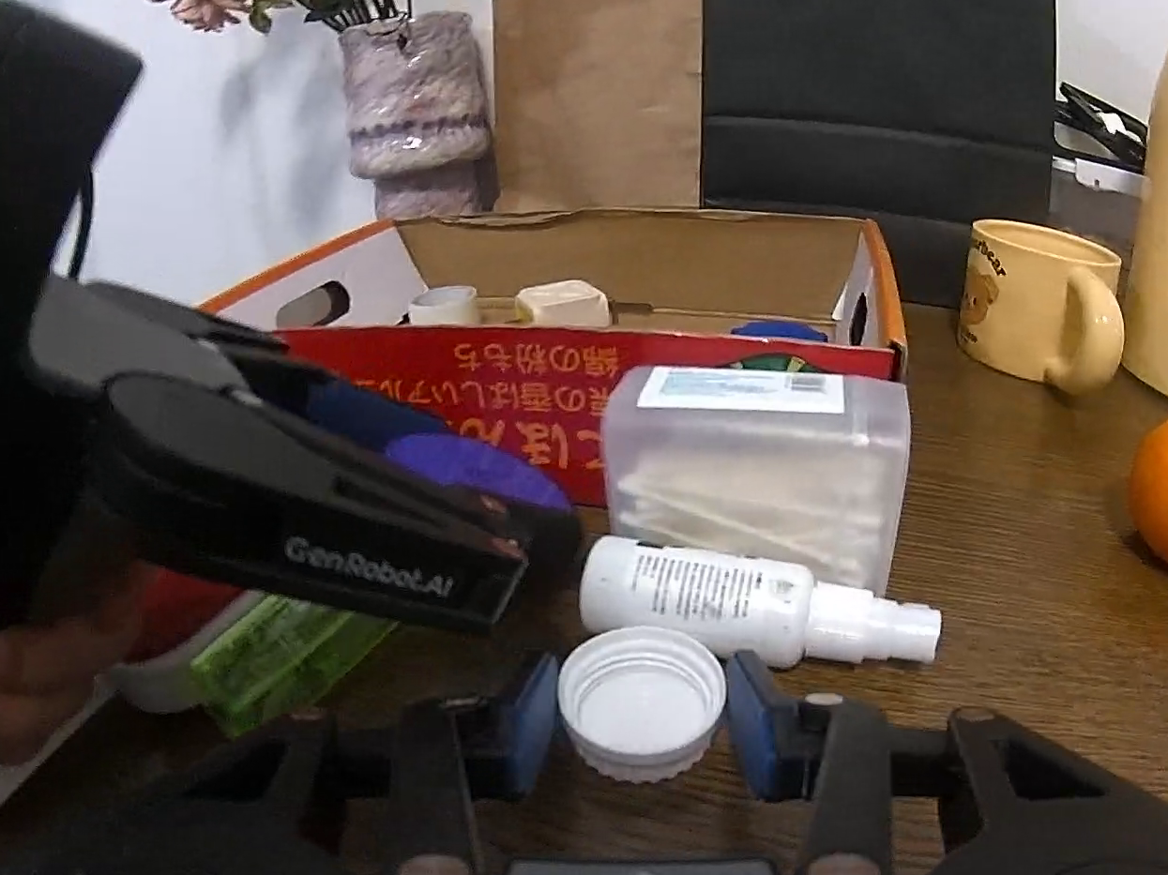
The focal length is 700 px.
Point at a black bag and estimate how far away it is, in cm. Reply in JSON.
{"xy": [875, 53], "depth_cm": 38.3}
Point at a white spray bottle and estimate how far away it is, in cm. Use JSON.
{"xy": [735, 602], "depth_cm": 17.7}
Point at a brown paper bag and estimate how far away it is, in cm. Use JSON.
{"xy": [599, 82], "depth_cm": 49.3}
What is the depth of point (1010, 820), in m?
0.061
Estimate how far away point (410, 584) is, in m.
0.125
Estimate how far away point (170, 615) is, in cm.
17.1
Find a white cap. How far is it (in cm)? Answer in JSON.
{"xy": [641, 702], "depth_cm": 12.9}
